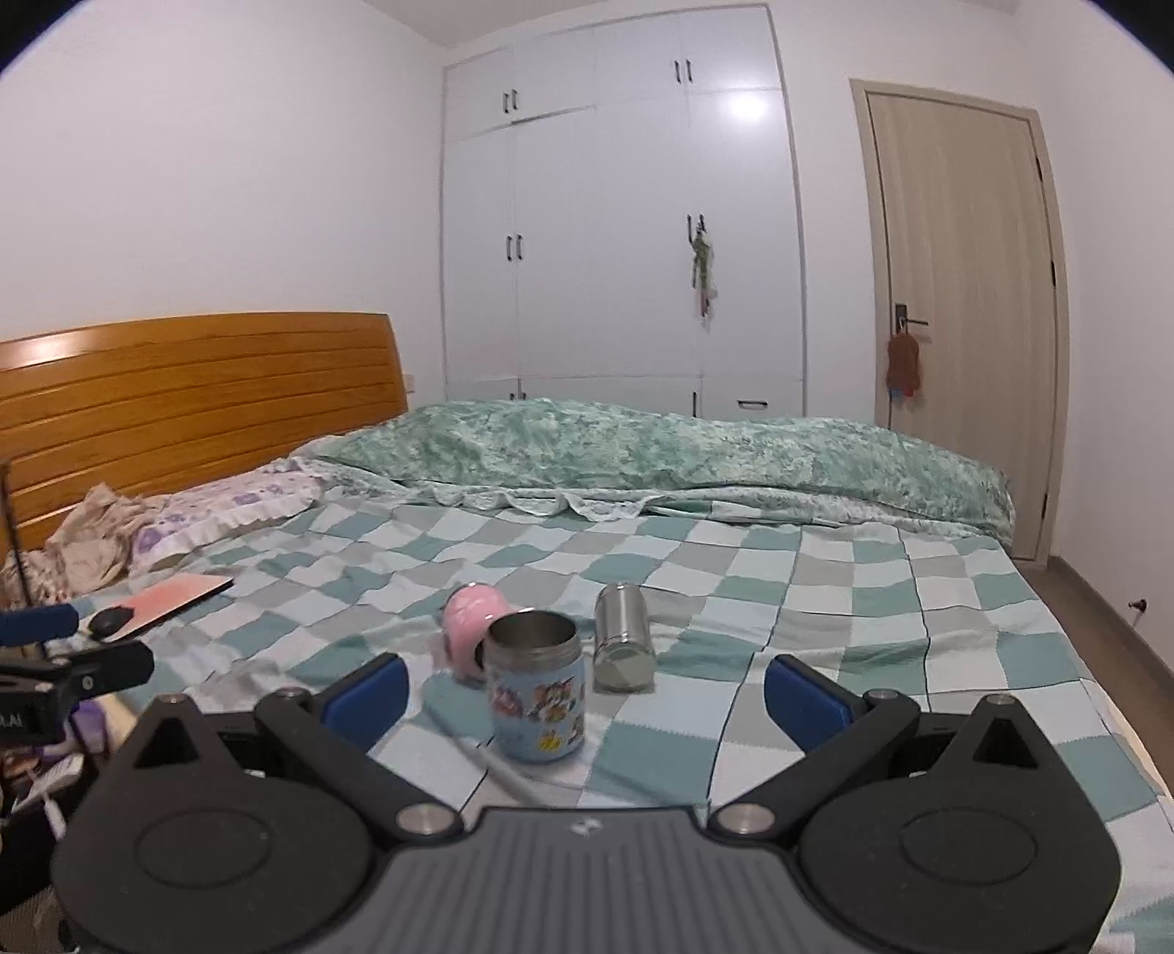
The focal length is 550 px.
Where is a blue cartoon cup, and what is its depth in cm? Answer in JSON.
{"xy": [523, 704], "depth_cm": 41.0}
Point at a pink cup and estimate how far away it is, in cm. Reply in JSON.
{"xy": [467, 617], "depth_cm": 55.9}
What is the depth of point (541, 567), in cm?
85.6
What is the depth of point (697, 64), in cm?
173.2
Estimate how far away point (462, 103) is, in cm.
214.7
